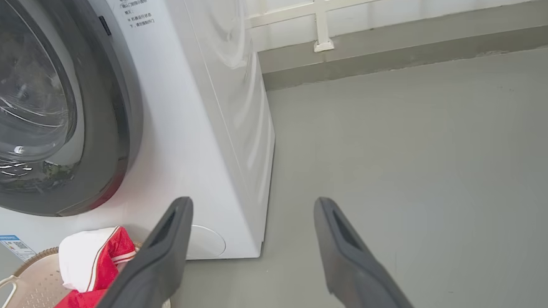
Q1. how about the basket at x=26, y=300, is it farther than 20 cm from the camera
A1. yes

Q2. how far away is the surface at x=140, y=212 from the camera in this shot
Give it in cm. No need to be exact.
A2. 49

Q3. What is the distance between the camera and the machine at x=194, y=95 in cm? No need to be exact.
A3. 35

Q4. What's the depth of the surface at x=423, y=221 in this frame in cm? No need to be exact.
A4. 57

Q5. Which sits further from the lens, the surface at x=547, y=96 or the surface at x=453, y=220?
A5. surface at x=547, y=96

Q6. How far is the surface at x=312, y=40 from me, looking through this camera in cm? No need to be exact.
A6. 113

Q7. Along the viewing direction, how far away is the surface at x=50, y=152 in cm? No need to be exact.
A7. 41

